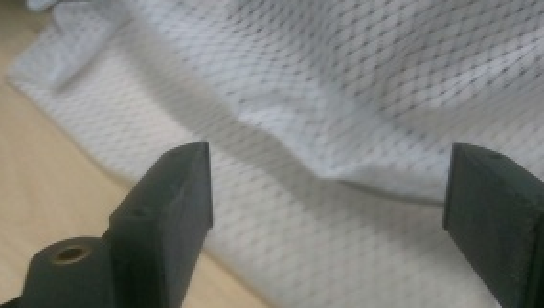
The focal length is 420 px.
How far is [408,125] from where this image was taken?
187mm

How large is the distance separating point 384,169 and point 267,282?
70 mm

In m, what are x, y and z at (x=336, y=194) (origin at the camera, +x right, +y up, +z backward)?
(0.030, -0.018, -0.191)

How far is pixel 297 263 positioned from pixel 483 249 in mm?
102

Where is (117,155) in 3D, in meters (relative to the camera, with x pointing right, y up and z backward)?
(-0.077, -0.001, -0.213)

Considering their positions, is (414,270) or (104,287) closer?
(104,287)

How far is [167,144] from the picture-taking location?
0.215m

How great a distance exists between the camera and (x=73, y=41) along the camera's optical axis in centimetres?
25.5

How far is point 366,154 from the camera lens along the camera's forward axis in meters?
0.189

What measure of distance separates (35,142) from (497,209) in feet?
0.727

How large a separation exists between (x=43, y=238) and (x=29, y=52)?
12.6 centimetres

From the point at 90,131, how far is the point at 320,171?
0.124 m

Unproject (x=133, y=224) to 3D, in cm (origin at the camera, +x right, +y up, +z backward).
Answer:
(-2.2, -1.2, -6.9)

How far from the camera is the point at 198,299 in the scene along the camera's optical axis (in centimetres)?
17.4

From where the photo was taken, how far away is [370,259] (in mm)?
175

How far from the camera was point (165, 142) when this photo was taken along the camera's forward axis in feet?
0.709

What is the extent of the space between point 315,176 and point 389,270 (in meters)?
0.053

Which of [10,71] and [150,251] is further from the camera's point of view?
[10,71]

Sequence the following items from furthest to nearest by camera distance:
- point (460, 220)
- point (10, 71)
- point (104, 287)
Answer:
point (10, 71), point (460, 220), point (104, 287)

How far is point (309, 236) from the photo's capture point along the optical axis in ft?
0.599

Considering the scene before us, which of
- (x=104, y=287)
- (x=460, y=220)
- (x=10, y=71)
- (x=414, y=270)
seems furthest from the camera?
(x=10, y=71)

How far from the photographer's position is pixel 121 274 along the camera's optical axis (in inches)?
2.75
